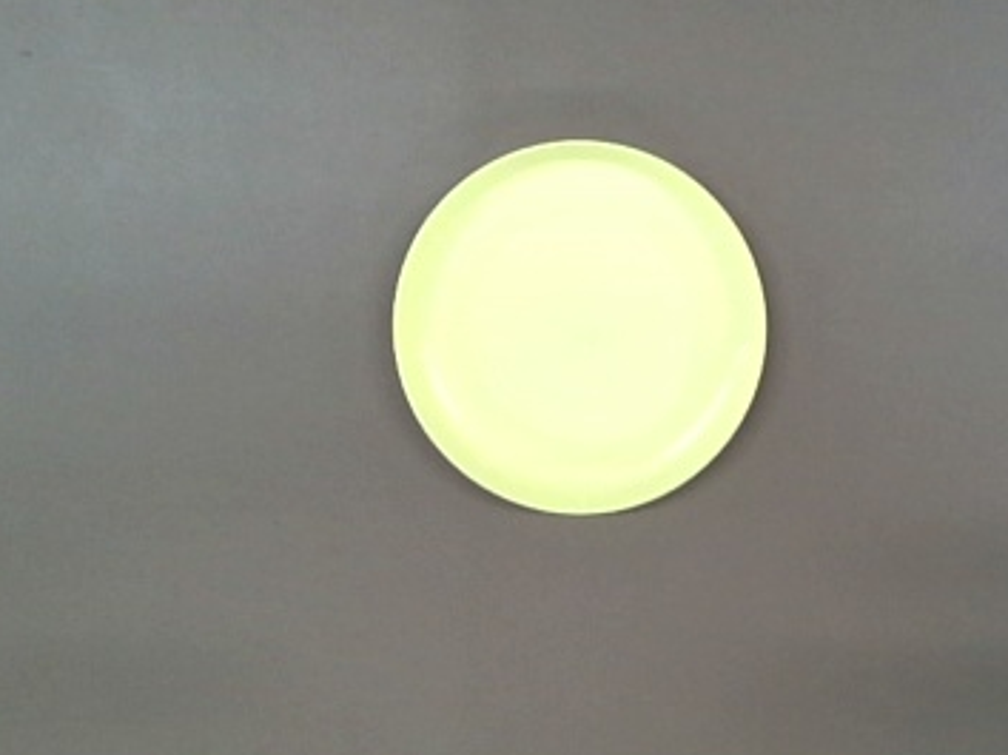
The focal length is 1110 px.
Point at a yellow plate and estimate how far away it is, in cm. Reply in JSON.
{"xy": [582, 329], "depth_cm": 55.6}
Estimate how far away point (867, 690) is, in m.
0.577
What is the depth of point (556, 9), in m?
0.541
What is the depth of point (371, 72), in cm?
54.6
